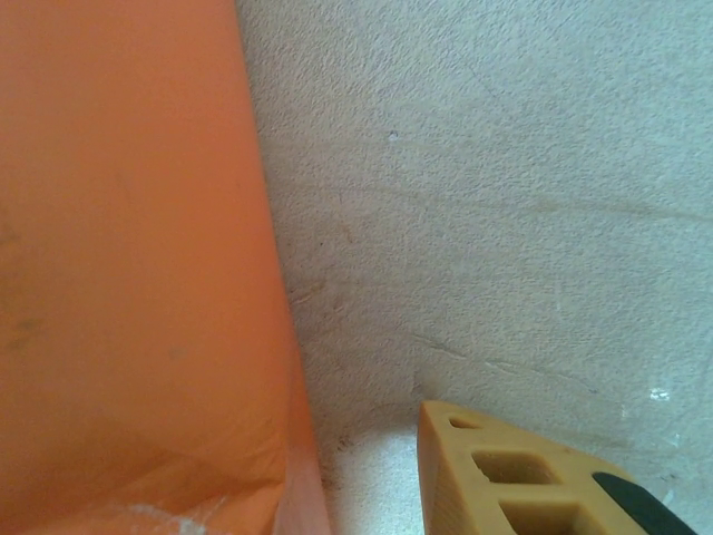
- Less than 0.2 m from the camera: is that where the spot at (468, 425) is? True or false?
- True.
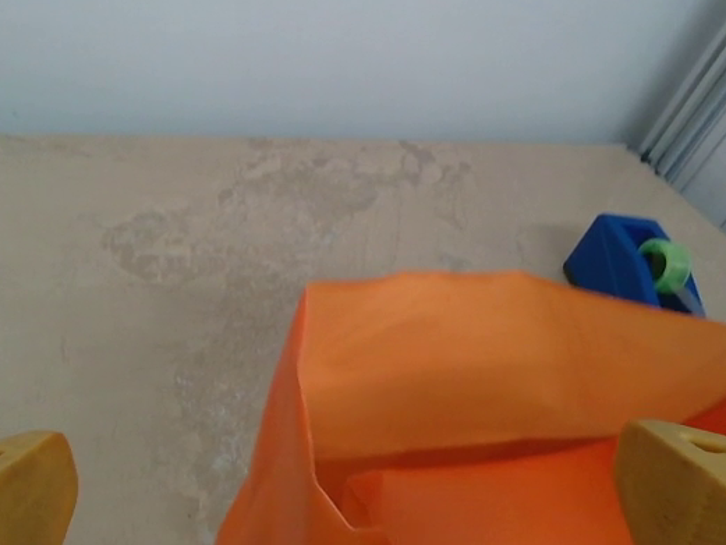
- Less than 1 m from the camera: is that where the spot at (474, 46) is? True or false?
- True.
